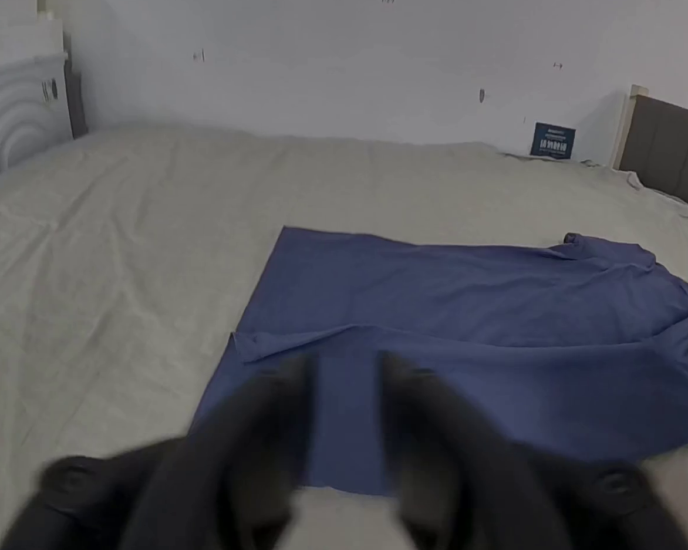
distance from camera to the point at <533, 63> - 822 mm
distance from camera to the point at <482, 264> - 436 mm
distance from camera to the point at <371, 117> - 996 mm
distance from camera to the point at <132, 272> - 377 mm
